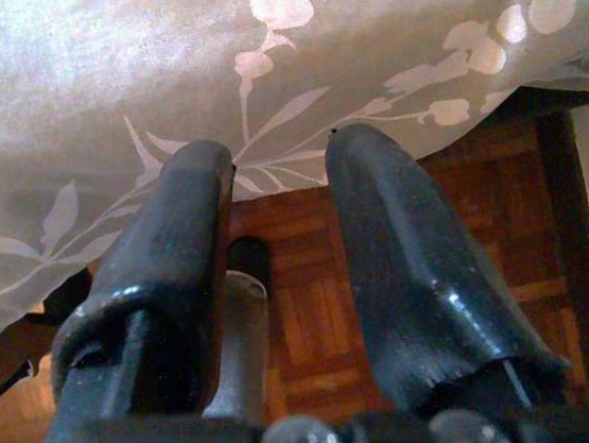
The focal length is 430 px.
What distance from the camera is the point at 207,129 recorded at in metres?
0.155

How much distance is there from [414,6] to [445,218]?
107mm

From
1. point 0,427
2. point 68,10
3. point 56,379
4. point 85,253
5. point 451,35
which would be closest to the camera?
point 56,379

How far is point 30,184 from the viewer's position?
6.02 inches

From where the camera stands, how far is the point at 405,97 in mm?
178

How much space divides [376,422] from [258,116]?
124 mm

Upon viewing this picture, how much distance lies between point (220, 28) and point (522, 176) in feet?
2.484

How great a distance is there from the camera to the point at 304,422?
0.183ft

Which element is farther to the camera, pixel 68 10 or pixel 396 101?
pixel 396 101

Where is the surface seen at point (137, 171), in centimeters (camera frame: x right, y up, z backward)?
(-6.2, 2.0, -16.3)

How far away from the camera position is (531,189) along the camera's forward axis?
76.3 cm

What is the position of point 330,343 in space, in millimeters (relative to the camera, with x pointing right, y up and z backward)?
(61, -213, -757)

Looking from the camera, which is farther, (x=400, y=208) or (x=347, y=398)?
(x=347, y=398)

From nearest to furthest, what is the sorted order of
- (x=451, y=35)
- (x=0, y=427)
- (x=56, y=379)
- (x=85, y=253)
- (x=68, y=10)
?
(x=56, y=379), (x=68, y=10), (x=451, y=35), (x=85, y=253), (x=0, y=427)

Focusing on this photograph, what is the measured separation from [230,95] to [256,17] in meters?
0.027

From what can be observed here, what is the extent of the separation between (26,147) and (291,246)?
0.607 metres

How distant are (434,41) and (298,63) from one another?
5.3cm

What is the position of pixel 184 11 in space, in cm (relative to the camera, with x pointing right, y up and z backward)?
(-3.5, 6.6, -12.9)

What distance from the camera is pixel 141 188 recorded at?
0.172m

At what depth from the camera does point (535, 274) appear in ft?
2.560

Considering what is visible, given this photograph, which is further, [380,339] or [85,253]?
[85,253]

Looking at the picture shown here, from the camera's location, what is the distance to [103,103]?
0.446ft

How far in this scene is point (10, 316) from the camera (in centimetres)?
20.2
